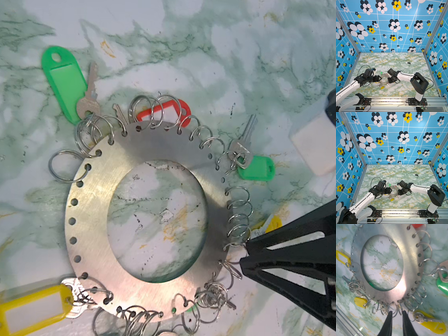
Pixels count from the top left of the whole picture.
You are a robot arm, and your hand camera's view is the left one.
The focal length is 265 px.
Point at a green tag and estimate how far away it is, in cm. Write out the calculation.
Position in the image: (64, 81)
Edges: (52, 90), (83, 76)
Span in pixels = √((83 - 52)² + (90 - 76)²) = 34 px
True span ≈ 2.2 cm
Depth = focal length · true span / span in pixels = 265 · 2.2 / 34 = 17.1 cm
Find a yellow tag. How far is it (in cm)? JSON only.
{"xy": [29, 312], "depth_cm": 15.8}
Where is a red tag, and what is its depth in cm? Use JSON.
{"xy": [166, 109], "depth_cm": 20.8}
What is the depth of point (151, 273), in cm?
20.1
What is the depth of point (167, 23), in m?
0.21
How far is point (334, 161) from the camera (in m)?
0.13
